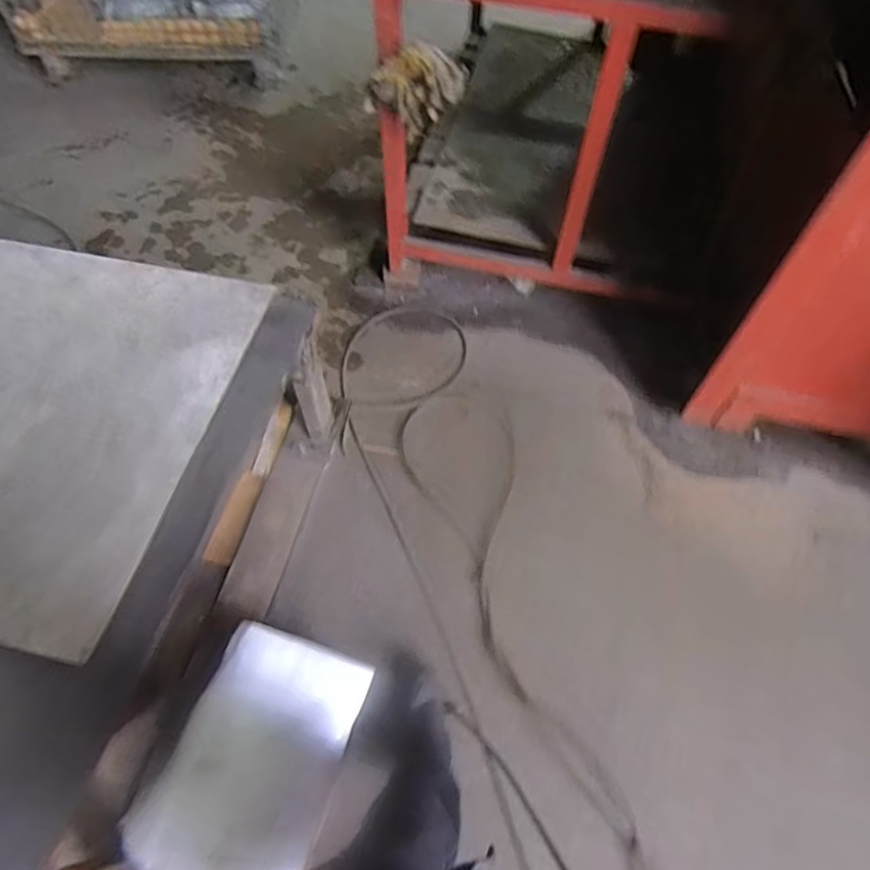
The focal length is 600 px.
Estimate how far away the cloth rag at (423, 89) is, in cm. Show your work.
Opposite edges: (433, 45), (368, 114)
Physical size ≈ 20.6 cm
Size in the image = √((433 − 368)² + (114 − 45)²) = 95 px
Depth = focal length × physical size ÷ size in the image = 600 × 20.6 ÷ 95 = 130.1 cm
